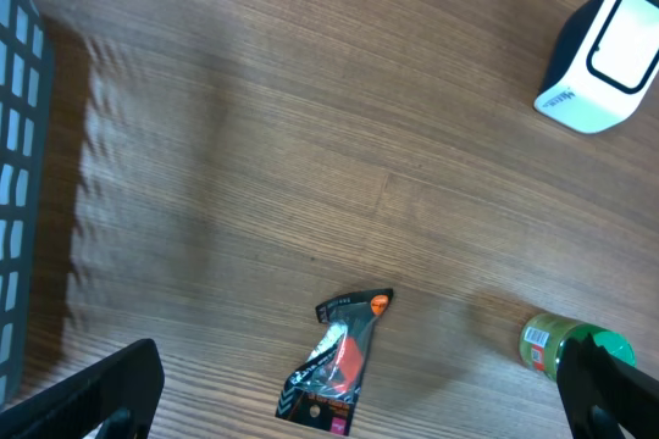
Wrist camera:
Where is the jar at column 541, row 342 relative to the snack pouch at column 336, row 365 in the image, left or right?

right

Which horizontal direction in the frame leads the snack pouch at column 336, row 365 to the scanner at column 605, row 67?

right

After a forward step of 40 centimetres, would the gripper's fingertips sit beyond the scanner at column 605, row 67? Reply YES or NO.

YES

